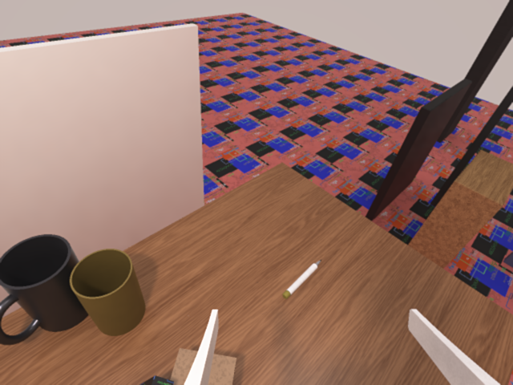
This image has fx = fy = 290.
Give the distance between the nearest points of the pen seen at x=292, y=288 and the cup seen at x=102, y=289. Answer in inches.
7.6
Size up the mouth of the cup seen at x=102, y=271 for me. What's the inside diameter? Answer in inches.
2.4
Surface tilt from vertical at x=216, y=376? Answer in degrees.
90
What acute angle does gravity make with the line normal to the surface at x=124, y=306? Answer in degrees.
90
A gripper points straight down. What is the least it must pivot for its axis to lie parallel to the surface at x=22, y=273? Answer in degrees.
0
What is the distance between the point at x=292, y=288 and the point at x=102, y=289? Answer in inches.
10.3
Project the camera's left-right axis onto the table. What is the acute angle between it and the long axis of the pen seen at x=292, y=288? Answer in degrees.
46
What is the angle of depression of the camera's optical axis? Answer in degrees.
43
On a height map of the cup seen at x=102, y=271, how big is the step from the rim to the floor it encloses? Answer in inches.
3.8
